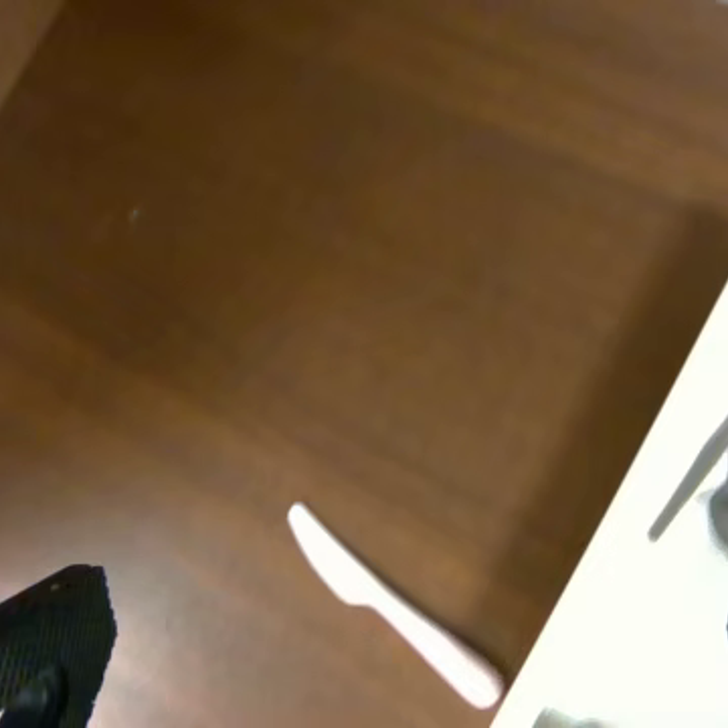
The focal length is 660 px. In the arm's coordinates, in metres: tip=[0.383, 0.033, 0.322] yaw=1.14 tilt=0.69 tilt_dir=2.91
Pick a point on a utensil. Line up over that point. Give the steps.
Utensil: pixel (462, 668)
Where the gripper would land: (507, 530)
Error right in the image ≈ -0.029 m
Error up in the image ≈ -0.083 m
Image right, in the arm's axes = (cos(yaw), sin(yaw)) = (cos(1.14), sin(1.14)) = (0.418, 0.909)
Image up, in the arm's axes = (-sin(yaw), cos(yaw)) = (-0.909, 0.418)
Move = error right · image right + error up · image up = -0.029 · (0.418, 0.909) + (-0.083) · (-0.909, 0.418) = (0.063, -0.061) m
New position = tip + move = (0.383, 0.033) + (0.063, -0.061) = (0.446, -0.028) m
Distance to move = √(0.063² + (-0.061)²) = 0.088 m
Lined up to begin with (within 0.02 m)? 0.088 ≥ 0.02, so no
